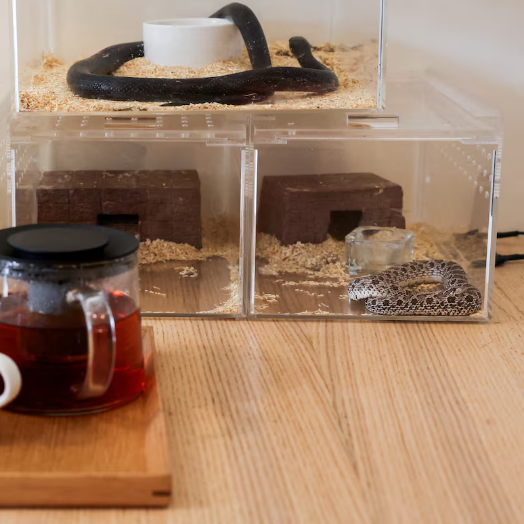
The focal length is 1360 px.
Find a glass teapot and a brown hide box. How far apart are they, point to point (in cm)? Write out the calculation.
Glass teapot: at (63, 315), depth ≈ 93.1 cm
Brown hide box: at (125, 202), depth ≈ 124.6 cm
Difference across the image ≈ 10.0 cm
Depth difference = 124.6 − 93.1 = 31.5 cm
Distance = √(difference across the image² + depth difference²) = √(10.0² + 31.5²) = 33.0 cm
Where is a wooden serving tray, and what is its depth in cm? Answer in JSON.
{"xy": [11, 462], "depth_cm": 88.4}
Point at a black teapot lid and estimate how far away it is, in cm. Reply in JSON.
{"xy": [57, 245], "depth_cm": 94.1}
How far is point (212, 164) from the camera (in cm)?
125.9
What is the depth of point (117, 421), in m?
0.938
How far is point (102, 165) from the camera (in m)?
1.243
